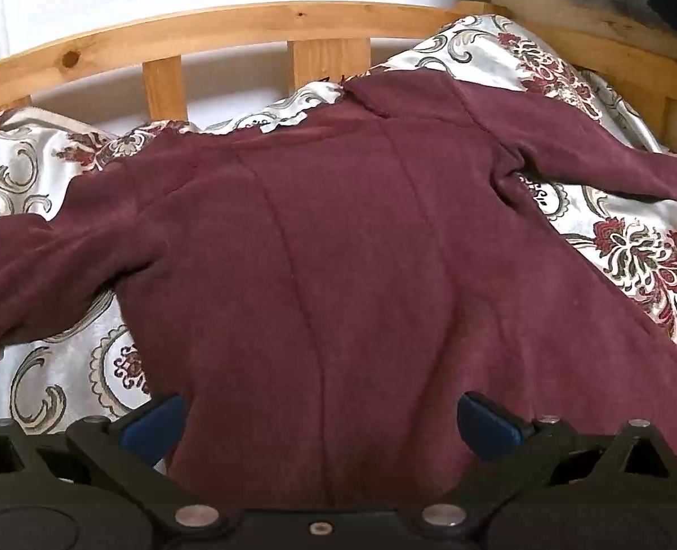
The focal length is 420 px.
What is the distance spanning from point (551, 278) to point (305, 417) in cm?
20.5

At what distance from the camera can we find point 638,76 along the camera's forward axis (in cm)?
42.0

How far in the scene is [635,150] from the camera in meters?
0.385

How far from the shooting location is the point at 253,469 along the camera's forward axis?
0.557ft

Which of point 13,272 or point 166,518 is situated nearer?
point 166,518

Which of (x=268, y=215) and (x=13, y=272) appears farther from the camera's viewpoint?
(x=268, y=215)

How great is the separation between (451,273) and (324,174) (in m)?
0.138

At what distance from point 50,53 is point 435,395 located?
0.496m

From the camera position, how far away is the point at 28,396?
197 mm

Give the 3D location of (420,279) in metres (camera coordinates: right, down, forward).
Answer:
(0.055, 0.003, 0.280)

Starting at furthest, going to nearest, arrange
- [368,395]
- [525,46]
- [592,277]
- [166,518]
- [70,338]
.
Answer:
[525,46], [592,277], [70,338], [368,395], [166,518]

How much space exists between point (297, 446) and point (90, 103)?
0.459 meters

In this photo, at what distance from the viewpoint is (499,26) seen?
18.32 inches

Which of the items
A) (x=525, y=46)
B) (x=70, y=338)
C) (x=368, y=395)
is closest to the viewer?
(x=368, y=395)

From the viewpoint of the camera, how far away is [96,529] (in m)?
0.048

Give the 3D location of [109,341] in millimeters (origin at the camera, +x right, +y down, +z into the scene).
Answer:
(-144, 41, 236)

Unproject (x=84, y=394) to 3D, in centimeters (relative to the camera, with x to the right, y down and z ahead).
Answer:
(-14.5, 6.8, 20.3)

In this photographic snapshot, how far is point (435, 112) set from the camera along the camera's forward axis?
0.407 meters

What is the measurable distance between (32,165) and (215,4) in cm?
31.6

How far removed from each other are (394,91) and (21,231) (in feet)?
1.281

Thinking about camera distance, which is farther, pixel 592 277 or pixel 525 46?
pixel 525 46

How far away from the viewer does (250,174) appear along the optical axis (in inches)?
13.60

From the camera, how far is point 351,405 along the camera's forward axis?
8.13 inches
